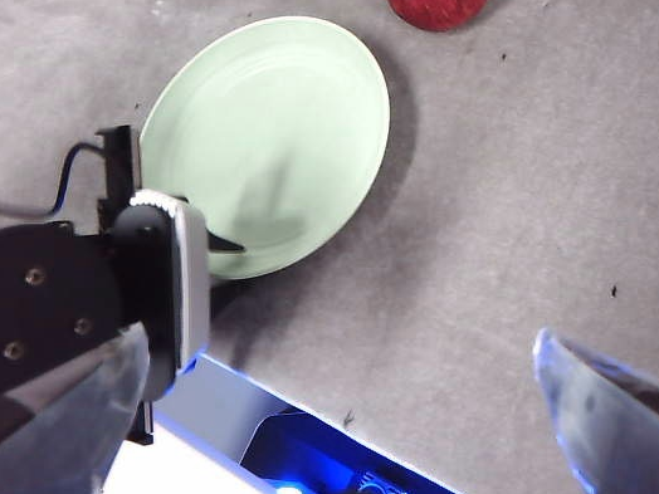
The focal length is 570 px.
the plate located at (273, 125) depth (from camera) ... 422 mm
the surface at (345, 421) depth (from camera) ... 334 mm
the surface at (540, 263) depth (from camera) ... 316 mm
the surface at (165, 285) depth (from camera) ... 233 mm
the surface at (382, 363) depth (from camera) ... 335 mm
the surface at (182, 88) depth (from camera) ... 443 mm
